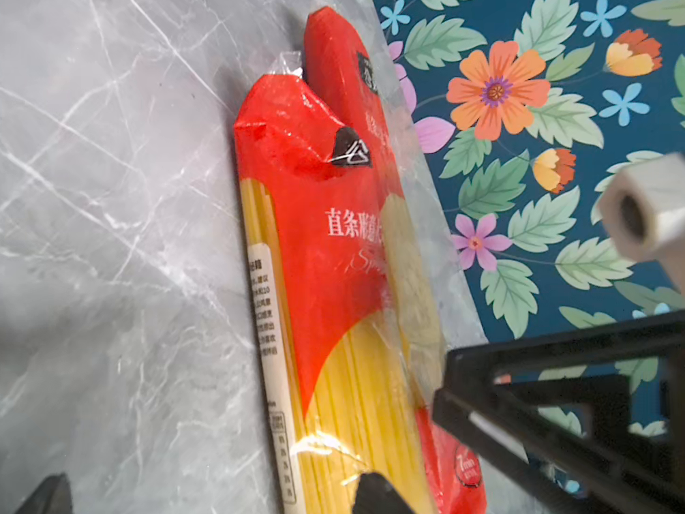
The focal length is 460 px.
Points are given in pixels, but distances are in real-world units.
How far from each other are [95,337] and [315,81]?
207 mm

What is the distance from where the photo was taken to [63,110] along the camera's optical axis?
0.427 feet

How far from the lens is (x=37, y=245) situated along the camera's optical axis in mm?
114

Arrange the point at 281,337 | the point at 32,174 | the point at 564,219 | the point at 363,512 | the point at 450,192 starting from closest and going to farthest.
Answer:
the point at 363,512, the point at 32,174, the point at 281,337, the point at 564,219, the point at 450,192

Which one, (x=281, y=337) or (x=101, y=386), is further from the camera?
(x=281, y=337)

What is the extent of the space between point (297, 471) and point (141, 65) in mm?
160

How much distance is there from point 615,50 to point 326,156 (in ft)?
1.239

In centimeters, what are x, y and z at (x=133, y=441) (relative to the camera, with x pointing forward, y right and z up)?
(12.8, -6.3, -5.2)

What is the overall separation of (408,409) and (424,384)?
0.146ft

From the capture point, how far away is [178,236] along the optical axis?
16.5 cm

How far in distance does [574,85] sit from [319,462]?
44.1cm

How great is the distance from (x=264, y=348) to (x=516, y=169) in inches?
16.11

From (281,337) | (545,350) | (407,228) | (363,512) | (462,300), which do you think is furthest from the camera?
(462,300)

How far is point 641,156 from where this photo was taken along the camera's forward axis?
486mm

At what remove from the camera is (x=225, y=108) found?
21.2 cm

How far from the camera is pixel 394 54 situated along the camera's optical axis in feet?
1.791

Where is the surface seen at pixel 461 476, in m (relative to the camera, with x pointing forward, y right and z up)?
(0.256, 0.054, -0.102)

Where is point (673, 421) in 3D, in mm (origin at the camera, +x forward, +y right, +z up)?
(154, 84, -41)

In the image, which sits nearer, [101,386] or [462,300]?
[101,386]

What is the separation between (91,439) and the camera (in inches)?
4.58

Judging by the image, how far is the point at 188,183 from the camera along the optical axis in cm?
17.7

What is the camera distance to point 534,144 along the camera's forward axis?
51.4 centimetres
